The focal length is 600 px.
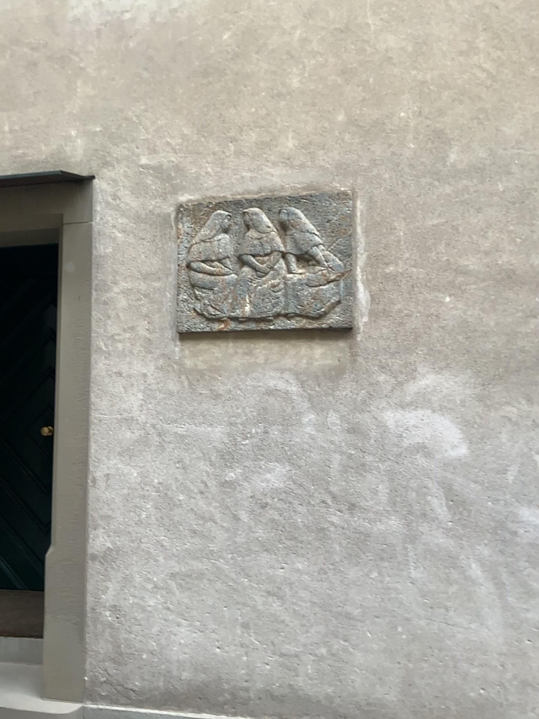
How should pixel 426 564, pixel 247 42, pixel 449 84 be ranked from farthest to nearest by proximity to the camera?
pixel 247 42, pixel 449 84, pixel 426 564

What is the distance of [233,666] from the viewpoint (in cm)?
247

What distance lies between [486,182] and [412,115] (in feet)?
1.39

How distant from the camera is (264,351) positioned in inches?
101

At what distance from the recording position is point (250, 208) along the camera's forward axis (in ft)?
8.54

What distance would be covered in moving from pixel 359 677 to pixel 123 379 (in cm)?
157

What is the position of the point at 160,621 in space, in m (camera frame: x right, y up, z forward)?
(-0.46, -1.15, 2.55)

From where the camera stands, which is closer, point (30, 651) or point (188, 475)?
point (188, 475)

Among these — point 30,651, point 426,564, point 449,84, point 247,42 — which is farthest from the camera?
point 30,651

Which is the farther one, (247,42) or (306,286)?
(247,42)

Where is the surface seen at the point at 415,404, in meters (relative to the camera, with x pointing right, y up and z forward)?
(0.60, -0.21, 2.41)

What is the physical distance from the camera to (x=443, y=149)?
2.48m

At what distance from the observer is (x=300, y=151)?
2.61 m

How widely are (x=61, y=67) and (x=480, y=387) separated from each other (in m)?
2.45

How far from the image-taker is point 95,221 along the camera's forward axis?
2.77m

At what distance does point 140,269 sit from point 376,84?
4.30ft

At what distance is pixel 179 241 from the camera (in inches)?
104

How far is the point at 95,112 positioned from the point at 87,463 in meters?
1.64

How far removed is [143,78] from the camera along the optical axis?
2.80 meters

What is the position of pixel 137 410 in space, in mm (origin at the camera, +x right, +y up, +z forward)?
(-581, -259, 2650)

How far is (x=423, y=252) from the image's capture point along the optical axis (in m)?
2.46

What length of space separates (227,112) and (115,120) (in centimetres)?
55
